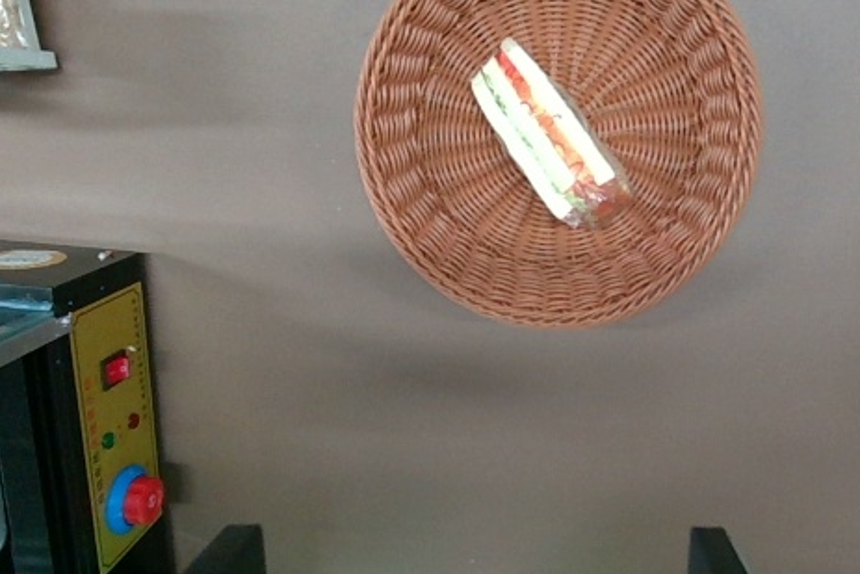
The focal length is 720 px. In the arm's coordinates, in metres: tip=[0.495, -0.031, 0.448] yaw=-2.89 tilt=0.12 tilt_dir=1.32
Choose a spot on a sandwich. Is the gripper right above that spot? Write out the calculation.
Sandwich: pixel (547, 136)
Spot straight below the gripper: (548, 227)
Gap right in the image ≈ 0.003 m
Gap up in the image ≈ 0.076 m
Image right, in the arm's axes = (cos(yaw), sin(yaw)) = (cos(-2.89), sin(-2.89)) = (-0.969, -0.249)
Image up, in the arm's axes = (-sin(yaw), cos(yaw)) = (0.249, -0.969)
Move = gap right × image right + gap up × image up = 0.003 × (-0.969, -0.249) + 0.076 × (0.249, -0.969) = (0.016, -0.074) m
New position = tip + move = (0.495, -0.031) + (0.016, -0.074) = (0.511, -0.105) m
Distance to move = √(0.016² + (-0.074)²) = 0.076 m
Lined up (within 0.02 m)? 0.076 ≥ 0.02, so no
